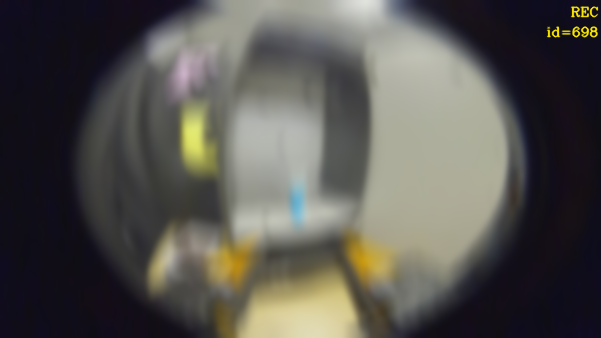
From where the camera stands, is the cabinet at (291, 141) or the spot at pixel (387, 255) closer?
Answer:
It's the spot at pixel (387, 255).
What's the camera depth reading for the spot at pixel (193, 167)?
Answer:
658 millimetres.
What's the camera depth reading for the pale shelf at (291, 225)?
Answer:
380 millimetres from the camera.
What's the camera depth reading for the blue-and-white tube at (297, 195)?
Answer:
The depth is 406 millimetres.
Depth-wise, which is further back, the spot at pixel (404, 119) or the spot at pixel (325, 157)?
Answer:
Probably the spot at pixel (325, 157).
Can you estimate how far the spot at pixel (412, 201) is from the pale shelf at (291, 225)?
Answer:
I get 322 millimetres.
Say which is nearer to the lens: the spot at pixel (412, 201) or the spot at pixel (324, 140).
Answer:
I'd say the spot at pixel (412, 201).
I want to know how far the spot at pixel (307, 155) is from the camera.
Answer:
Looks like 680 millimetres.
